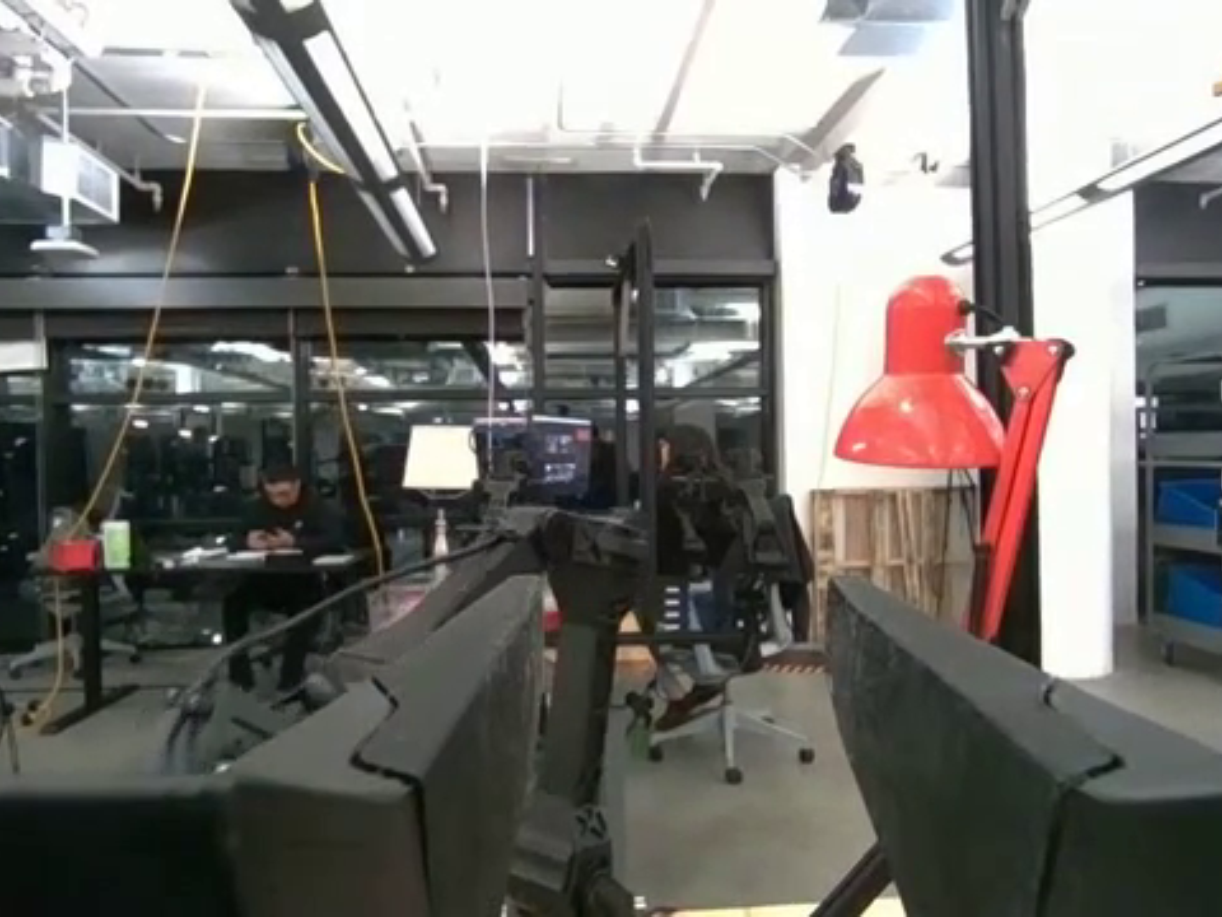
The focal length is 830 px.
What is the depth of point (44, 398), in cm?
490.3
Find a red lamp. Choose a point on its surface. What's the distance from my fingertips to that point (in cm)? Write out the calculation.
Where the fingertips would meet: at (690, 610), depth ≈ 11.0 cm
Red lamp: at (922, 421), depth ≈ 57.6 cm
Forward = object depth - fingertip depth = 57.6 - 11.0 = 46.6 cm
Right of the fingertips ≈ 20.6 cm
Down from the fingertips ≈ -5.0 cm
Distance = sqrt(forward^2 + right^2 + down^2) = sqrt(46.6^2 + 20.6^2 + (-5.0)^2) = 51.2 cm
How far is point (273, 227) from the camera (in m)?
5.048
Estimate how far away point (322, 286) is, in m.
5.014
